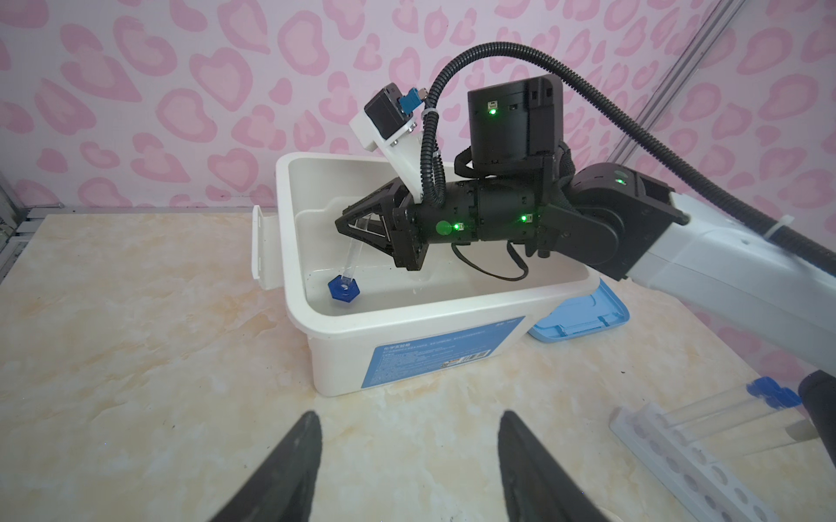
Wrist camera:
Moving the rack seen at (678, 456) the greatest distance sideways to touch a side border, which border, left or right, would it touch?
left

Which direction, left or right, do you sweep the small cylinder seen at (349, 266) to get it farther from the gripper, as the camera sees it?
left

